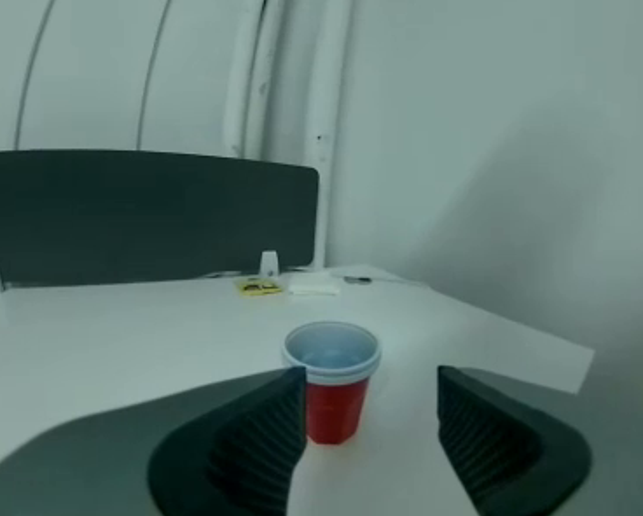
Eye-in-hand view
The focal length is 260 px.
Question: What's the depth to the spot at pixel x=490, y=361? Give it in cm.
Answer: 28.3 centimeters

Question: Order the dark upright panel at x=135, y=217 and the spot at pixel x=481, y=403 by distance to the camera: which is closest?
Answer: the spot at pixel x=481, y=403

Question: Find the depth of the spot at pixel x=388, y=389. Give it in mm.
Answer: 254 millimeters

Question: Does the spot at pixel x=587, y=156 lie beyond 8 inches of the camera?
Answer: yep

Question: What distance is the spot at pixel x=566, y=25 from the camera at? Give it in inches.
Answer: 10.9 inches

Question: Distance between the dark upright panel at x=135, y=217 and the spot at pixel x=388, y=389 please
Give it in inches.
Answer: 20.3 inches

